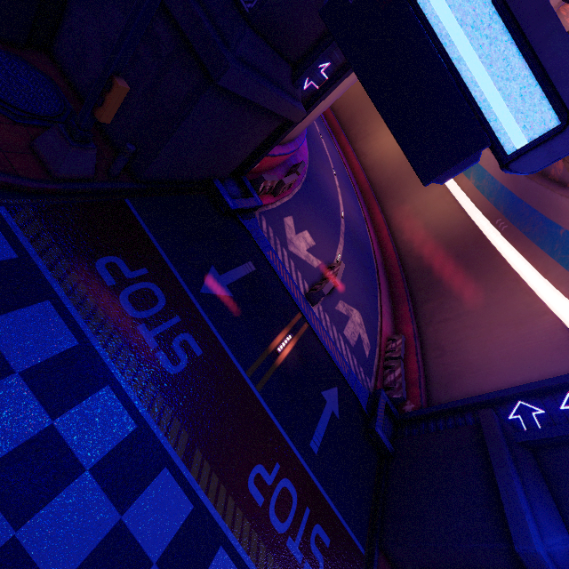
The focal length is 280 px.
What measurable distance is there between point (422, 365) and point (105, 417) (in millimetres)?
15506

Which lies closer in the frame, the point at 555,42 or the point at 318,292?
the point at 555,42

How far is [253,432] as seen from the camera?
701 centimetres

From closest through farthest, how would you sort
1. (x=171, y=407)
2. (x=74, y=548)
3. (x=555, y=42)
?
(x=555, y=42)
(x=74, y=548)
(x=171, y=407)

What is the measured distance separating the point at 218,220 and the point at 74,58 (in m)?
5.36

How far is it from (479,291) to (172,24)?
1979 centimetres

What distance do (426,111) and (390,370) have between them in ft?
43.5

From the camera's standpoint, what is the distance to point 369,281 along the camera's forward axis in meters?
20.7

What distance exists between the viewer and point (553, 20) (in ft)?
9.00

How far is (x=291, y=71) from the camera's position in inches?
308

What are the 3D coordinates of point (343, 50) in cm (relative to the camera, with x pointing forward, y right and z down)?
(347, 72, -286)

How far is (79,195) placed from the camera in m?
6.42

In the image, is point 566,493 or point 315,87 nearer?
point 566,493

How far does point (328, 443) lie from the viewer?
8.95m

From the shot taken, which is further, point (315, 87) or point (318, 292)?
point (318, 292)

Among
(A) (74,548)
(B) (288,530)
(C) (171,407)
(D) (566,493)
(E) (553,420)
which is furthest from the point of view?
(E) (553,420)

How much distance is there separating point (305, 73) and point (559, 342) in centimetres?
1444

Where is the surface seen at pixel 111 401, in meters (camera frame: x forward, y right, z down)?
(5.04, -3.06, 2.07)

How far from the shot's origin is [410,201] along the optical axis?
3000 centimetres

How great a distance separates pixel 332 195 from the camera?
2439 centimetres

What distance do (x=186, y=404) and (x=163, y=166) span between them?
6.10 m

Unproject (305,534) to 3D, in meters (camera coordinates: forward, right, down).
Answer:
(6.77, 0.50, 5.96)

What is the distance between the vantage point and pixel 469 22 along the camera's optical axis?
3.01 metres
